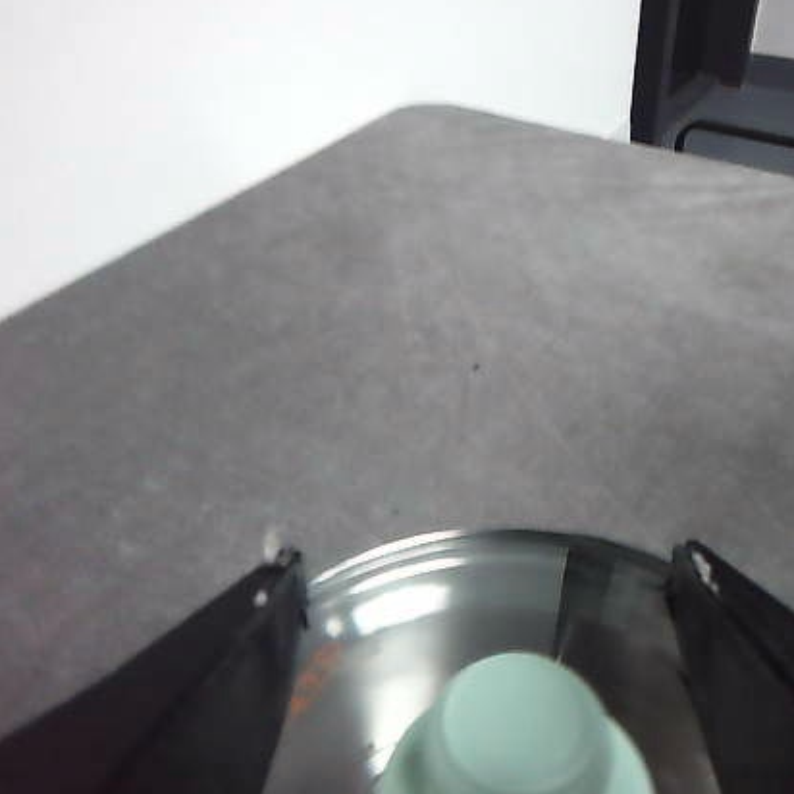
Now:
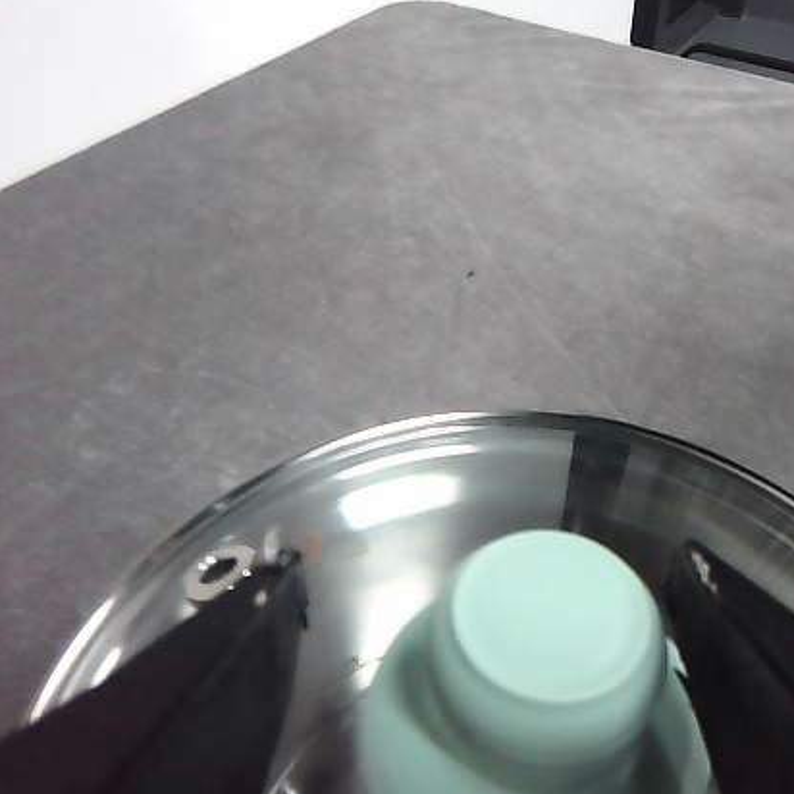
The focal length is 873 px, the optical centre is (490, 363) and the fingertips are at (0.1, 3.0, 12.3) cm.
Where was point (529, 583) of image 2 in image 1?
[506, 701]
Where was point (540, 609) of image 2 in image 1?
[514, 723]
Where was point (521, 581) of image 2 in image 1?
[496, 699]
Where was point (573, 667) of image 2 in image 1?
[535, 769]
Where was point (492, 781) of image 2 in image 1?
out of view
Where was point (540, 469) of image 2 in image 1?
[535, 577]
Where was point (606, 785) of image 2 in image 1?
out of view
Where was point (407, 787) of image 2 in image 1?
out of view
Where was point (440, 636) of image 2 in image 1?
[433, 741]
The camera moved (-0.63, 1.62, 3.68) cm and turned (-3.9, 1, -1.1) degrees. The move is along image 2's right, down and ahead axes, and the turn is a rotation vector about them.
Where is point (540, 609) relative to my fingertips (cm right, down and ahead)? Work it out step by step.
Same point in image 1: (514, 723)
Lens distortion: small
Corrected for the turn = (514, 723) rotated by (3.9, -1, 1.1) degrees = (492, 655)
Parallax in x = 492 − 540 = -48 px
Pixels from centre = 492 − 490 = 2 px
Depth = (focal length × move right − pixels from centre × move ahead) / parallax = (873 × (-0.63) − 2 × 3.68) / (-48) = (-549.99 − 7.36) / (-48) = -557.35 / (-48) = 11.6 cm
Right of the camera = (x − centre x) × depth / focal length = (540 − 490) × 11.6 / 873 = 0.7 cm
Down from the camera = (y − centre y) × depth / focal length = (609 − 363) × 11.6 / 873 = 3.3 cm
Offset = (right, down, depth) − fingertips = (0.7, 3.3, 11.6) − (0.1, 3.0, 12.3) = (0.6, 0.3, -0.7) cm
Between the fingers? yes
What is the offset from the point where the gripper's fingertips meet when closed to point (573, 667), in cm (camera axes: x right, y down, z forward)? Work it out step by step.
Same point in image 1: (535, 769)
Lens distortion: small
Corrected for the turn = (535, 769) rotated by (3.9, -1, 1.1) degrees = (512, 699)
Parallax in x = 512 − 573 = -61 px
Pixels from centre = 512 − 490 = 22 px
Depth = (focal length × move right − pixels from centre × move ahead) / parallax = (873 × (-0.63) − 22 × 3.68) / (-61) = (-549.99 − 80.96) / (-61) = -630.95 / (-61) = 10.3 cm
Right of the camera = (x − centre x) × depth / focal length = (573 − 490) × 10.3 / 873 = 1.0 cm
Down from the camera = (y − centre y) × depth / focal length = (667 − 363) × 10.3 / 873 = 3.6 cm
Offset = (right, down, depth) − fingertips = (1.0, 3.6, 10.3) − (0.1, 3.0, 12.3) = (0.9, 0.6, -2.0) cm
Between the fingers? yes
